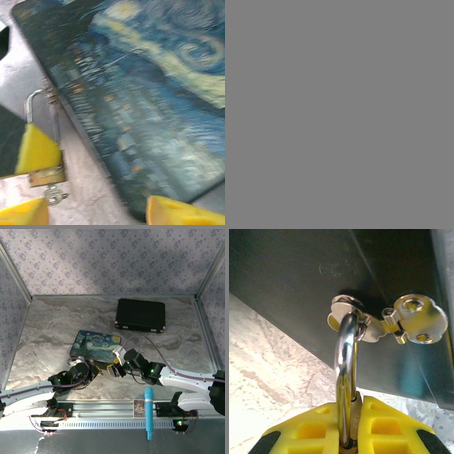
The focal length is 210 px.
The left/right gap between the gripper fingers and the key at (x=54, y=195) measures 0.033 m to the left.
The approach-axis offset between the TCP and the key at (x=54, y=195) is 0.051 m.
